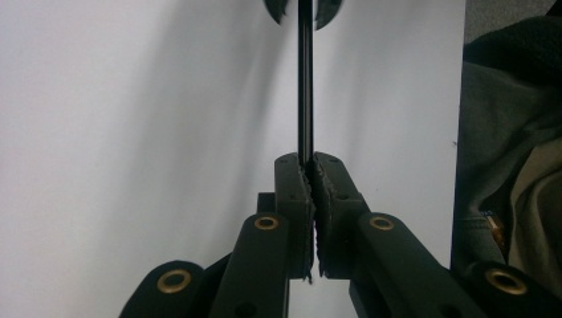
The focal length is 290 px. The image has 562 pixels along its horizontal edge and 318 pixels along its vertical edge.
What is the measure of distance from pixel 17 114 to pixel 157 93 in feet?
0.30

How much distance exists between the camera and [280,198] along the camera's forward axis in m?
0.08

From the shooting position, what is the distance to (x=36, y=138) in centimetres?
18.3

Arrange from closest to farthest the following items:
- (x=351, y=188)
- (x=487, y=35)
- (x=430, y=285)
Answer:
(x=430, y=285) → (x=351, y=188) → (x=487, y=35)

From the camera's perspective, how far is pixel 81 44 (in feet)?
0.66

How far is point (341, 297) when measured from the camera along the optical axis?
155 mm

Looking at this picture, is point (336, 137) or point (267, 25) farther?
point (267, 25)

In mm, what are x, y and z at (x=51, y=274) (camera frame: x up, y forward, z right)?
(-65, 161, -130)

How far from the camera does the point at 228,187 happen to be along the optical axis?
17.2 centimetres

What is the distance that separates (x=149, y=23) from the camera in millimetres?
205

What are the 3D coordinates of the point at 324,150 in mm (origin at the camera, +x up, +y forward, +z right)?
(5, 177, 26)

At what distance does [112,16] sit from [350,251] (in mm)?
230

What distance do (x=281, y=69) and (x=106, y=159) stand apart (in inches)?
4.94

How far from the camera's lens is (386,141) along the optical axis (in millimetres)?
178

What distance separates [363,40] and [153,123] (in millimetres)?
152

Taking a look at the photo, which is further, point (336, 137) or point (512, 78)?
point (512, 78)

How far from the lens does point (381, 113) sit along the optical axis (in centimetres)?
18.3

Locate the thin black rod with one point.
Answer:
[305,80]
